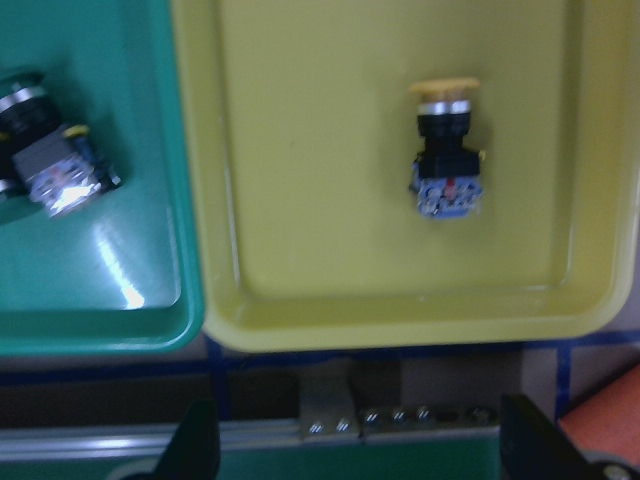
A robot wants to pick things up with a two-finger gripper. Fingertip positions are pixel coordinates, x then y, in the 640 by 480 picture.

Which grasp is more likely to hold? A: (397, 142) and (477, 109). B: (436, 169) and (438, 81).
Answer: A

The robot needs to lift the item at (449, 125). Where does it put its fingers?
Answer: [[390, 154], [485, 145]]

